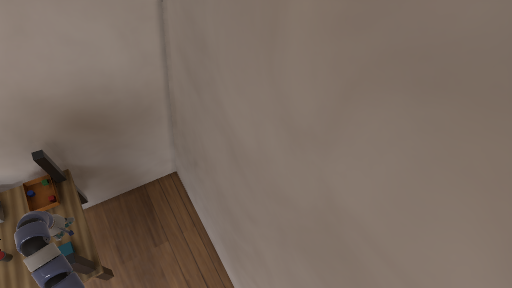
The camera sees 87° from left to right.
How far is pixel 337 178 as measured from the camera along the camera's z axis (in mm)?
612

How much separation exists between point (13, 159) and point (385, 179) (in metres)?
1.885

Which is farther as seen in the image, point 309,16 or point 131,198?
point 131,198

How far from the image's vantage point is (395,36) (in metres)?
0.387

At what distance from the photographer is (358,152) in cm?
52.9

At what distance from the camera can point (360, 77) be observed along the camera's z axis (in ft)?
1.515

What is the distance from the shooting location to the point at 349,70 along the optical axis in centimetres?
47.6

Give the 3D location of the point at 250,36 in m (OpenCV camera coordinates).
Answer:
(-0.014, -0.282, 0.703)

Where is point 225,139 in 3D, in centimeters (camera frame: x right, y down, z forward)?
(-13.1, -1.9, 115.4)

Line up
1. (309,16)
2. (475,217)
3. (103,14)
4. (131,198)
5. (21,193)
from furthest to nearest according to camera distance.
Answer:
(131,198)
(21,193)
(103,14)
(309,16)
(475,217)

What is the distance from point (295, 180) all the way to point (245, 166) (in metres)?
0.333

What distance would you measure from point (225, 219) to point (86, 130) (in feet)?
3.283

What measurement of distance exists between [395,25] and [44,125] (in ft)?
5.523

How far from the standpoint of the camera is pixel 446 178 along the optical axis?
39.9 centimetres

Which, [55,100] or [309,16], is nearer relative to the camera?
[309,16]

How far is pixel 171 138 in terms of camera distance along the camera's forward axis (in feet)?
7.192

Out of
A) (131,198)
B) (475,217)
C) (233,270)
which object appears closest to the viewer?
(475,217)

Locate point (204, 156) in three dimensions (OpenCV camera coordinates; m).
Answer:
(-0.300, 0.073, 1.564)

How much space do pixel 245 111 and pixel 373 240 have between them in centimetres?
52.8

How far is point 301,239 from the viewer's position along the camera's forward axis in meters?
0.882

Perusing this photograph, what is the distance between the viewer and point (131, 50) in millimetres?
1332

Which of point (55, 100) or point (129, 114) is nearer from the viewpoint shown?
point (55, 100)

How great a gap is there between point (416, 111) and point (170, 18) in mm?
1124
